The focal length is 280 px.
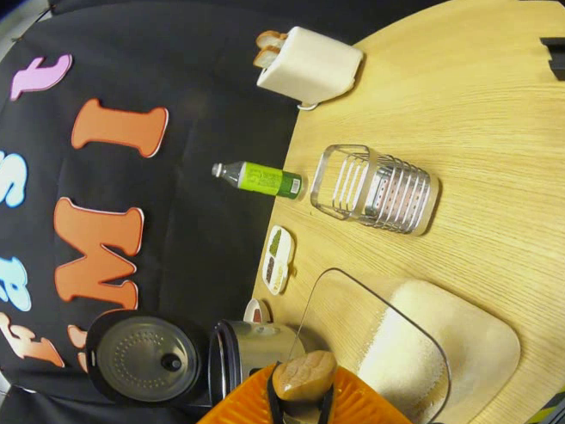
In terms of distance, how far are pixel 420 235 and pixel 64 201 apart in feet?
2.98

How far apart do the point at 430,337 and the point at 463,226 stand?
11.9 centimetres

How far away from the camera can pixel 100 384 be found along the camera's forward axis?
1.024 ft

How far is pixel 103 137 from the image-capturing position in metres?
0.66

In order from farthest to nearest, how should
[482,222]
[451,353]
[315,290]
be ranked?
[315,290]
[482,222]
[451,353]

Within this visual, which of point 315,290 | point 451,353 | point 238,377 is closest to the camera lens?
point 451,353

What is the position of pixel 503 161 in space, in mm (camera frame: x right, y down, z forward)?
(191, -58, 181)

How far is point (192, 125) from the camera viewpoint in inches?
28.72

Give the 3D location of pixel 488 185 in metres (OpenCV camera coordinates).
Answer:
(0.182, -0.033, 0.196)

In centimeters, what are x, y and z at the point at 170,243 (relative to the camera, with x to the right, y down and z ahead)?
(-34.1, 10.2, 78.5)

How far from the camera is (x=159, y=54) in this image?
645 millimetres

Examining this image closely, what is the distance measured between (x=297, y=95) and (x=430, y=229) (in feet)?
1.50

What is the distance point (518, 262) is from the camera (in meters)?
0.15

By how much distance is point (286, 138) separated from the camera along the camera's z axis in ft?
2.66

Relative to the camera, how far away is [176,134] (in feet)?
2.38

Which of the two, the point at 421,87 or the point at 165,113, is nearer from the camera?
the point at 421,87

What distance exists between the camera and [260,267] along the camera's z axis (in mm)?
855

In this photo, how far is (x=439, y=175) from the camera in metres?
0.26

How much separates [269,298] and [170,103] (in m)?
0.69

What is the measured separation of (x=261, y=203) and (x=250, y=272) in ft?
0.85

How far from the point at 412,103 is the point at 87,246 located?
914 millimetres

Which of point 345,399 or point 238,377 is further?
point 238,377

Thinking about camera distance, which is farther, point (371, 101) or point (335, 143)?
point (335, 143)
